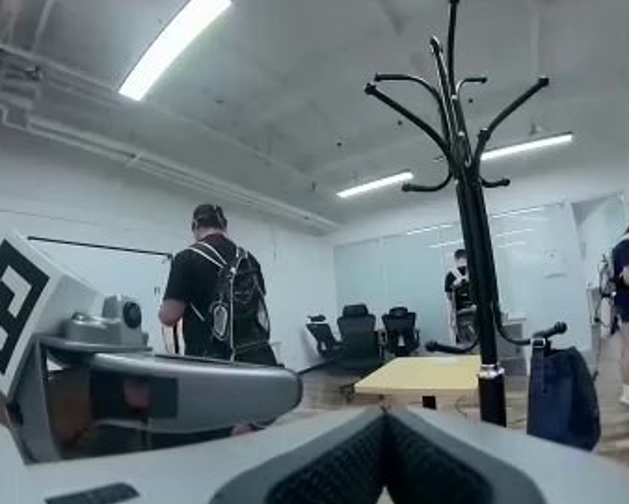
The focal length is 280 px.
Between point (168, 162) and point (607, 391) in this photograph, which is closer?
point (607, 391)

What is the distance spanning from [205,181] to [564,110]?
5063mm

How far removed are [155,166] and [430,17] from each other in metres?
3.273

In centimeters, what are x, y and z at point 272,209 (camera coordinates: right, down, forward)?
(-67.3, -68.0, 455.4)

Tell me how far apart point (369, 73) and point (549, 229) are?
342.9 cm

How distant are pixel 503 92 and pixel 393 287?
346.6cm

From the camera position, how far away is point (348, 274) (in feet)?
17.412

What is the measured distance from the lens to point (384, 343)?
392.9cm

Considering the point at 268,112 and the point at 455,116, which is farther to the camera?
the point at 268,112

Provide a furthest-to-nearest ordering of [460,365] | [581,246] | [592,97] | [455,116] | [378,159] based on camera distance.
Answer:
[378,159] > [581,246] > [592,97] > [460,365] > [455,116]

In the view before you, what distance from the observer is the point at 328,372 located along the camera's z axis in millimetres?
4286

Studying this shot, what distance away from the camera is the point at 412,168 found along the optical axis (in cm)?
474.2

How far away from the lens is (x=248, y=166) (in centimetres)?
445.3

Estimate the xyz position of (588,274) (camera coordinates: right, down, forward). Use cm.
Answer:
(395.7, 27.3, 286.6)

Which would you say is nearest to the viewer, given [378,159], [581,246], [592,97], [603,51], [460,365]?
[460,365]

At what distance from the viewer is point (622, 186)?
101.30 inches

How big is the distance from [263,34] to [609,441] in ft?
14.637

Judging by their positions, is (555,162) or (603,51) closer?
(603,51)

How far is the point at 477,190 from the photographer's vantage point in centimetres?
46.2

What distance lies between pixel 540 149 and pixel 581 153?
0.677 metres

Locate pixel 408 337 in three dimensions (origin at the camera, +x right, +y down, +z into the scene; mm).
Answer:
(1354, 1270, 3845)

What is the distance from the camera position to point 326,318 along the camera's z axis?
16.667 ft

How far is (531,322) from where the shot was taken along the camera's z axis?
321.6 centimetres
